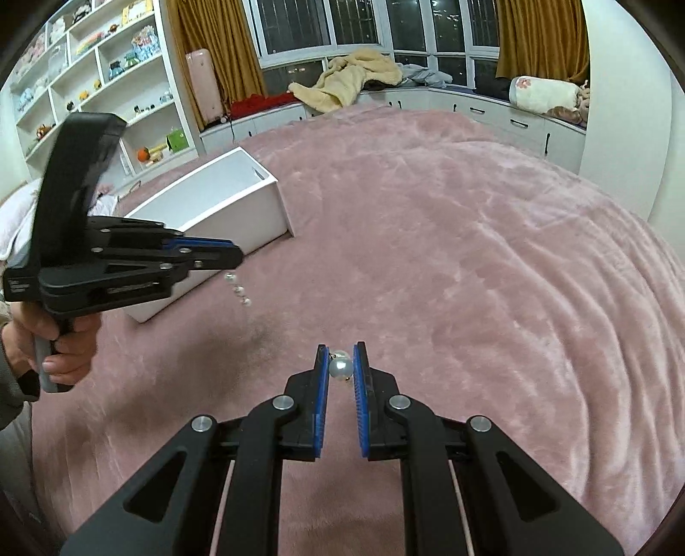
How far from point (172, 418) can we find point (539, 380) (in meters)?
0.360

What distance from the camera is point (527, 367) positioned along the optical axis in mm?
181

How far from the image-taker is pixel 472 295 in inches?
10.00

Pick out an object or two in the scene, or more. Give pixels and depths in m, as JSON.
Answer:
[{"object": "pink blanket", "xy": [450, 240], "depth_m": 0.318}]

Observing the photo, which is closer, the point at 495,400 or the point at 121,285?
the point at 121,285

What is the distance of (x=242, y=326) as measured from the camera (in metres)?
0.278

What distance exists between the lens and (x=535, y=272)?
254 millimetres

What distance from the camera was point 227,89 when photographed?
4.553 ft

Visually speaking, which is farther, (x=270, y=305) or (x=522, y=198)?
(x=522, y=198)

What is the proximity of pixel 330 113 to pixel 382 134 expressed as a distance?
0.647 meters

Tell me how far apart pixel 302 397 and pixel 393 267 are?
23.7 centimetres

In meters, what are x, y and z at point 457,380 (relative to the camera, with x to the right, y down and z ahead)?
(0.095, 0.080, 0.194)

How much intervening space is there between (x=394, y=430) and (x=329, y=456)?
0.447 ft

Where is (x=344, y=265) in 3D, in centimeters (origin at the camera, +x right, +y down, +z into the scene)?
(0.2, -2.3, 31.4)

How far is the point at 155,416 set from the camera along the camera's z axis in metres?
0.213

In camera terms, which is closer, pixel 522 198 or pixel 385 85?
pixel 522 198

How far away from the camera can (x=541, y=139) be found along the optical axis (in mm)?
1006

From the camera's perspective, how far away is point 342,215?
38.4 cm
